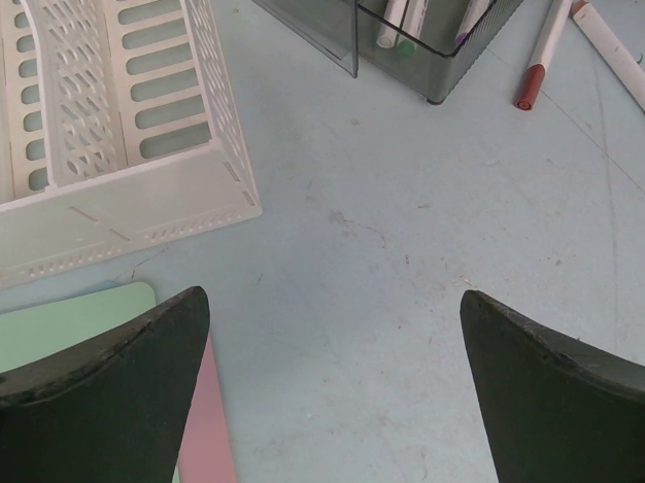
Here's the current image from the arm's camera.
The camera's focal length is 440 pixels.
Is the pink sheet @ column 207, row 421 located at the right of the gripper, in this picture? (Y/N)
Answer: N.
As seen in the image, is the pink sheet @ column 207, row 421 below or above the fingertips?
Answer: Below.
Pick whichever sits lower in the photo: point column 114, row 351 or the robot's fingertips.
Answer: Point column 114, row 351.
